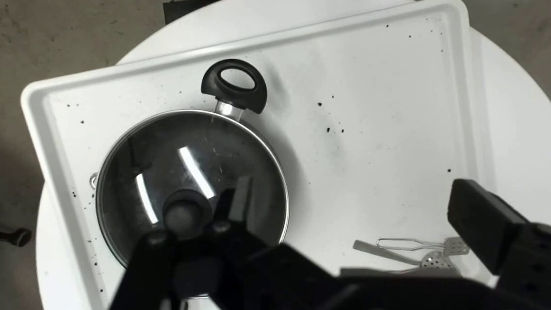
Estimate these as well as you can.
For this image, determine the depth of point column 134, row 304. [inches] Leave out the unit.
3.3
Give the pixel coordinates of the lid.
column 167, row 169
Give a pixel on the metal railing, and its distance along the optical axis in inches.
metal railing not found
